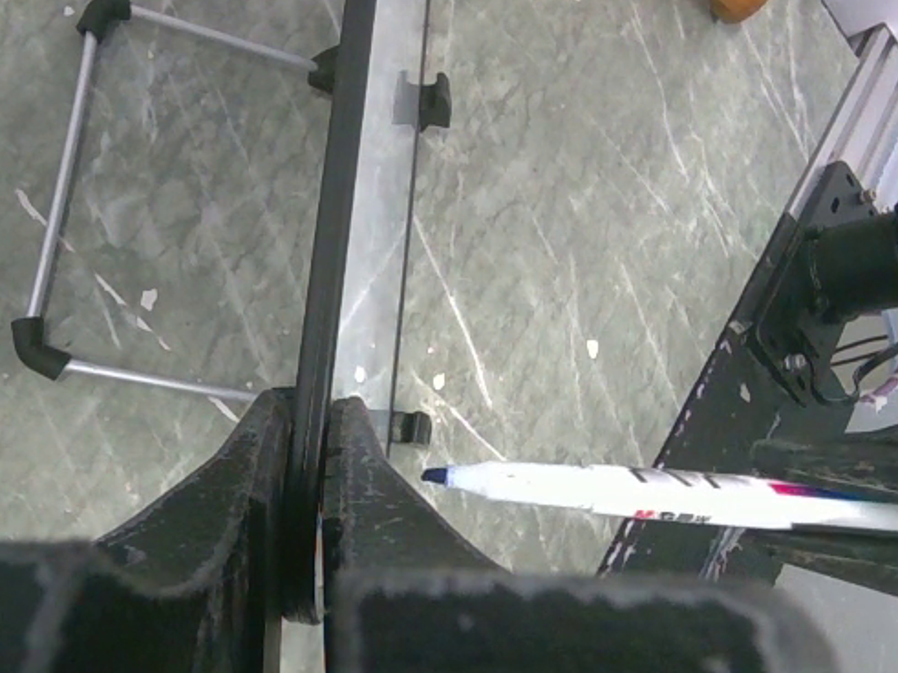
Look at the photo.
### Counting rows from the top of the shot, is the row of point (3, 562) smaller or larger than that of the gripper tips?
larger

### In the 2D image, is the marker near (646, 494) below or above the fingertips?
below

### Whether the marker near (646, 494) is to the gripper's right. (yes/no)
yes

